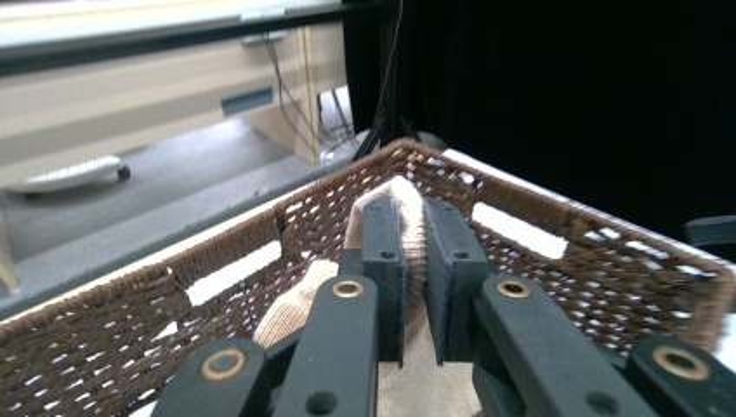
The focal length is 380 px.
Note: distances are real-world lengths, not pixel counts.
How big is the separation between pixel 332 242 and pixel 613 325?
23.0 centimetres

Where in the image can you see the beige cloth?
(408, 195)

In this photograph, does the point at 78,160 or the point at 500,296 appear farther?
the point at 78,160

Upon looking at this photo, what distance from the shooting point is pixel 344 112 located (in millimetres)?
1897

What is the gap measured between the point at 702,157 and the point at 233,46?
1452 millimetres

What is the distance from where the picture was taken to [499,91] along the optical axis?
4.406 ft

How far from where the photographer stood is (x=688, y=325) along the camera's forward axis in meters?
0.23

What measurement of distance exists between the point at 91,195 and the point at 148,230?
43.1 cm

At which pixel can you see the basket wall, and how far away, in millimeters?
[217,261], 267 millimeters

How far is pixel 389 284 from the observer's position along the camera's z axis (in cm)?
8.1

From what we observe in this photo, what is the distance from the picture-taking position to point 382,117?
1500 millimetres

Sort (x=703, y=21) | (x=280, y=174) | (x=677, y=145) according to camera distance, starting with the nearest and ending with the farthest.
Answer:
(x=703, y=21) → (x=677, y=145) → (x=280, y=174)

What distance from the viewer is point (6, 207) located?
1531mm

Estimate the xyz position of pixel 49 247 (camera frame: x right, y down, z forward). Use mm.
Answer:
(-1144, 139, 1339)

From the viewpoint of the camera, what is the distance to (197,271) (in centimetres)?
25.8

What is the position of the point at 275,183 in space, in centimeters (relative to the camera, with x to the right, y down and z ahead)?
(-41.4, -11.3, 167.3)

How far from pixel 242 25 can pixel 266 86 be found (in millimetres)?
445

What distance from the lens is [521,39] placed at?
121.5cm

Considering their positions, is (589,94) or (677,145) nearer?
(677,145)
